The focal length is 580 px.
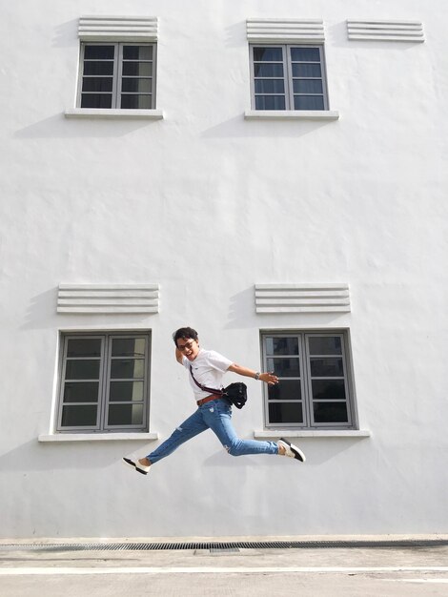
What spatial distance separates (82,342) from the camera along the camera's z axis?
7957 mm

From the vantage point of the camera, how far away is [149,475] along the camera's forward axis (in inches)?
289

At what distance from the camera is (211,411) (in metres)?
5.70

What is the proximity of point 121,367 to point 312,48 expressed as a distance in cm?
599

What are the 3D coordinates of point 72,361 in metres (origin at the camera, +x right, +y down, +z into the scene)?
(-2.05, 0.86, 7.86)

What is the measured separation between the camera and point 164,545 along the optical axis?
21.4 feet

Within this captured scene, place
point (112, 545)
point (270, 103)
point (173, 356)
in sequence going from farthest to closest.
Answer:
point (270, 103), point (173, 356), point (112, 545)

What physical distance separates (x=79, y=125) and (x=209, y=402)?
5.10m

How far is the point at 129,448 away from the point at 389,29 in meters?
7.70

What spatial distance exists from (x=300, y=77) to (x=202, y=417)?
6.08m

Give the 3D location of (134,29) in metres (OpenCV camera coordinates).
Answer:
(-1.41, -4.27, 9.20)

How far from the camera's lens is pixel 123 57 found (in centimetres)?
931

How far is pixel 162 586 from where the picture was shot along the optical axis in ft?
13.0

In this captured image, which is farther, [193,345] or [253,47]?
[253,47]

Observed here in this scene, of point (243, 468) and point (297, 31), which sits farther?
point (297, 31)

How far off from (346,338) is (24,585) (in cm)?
529

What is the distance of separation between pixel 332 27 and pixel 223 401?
6822 mm

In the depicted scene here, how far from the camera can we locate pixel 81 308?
309 inches

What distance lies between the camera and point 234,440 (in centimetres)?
562

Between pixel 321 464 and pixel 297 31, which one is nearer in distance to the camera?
pixel 321 464

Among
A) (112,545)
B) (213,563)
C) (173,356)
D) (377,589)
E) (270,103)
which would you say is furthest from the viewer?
(270,103)

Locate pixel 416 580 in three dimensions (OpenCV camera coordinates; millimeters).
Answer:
(1400, 2053, 4223)

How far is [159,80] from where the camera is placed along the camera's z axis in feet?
29.6
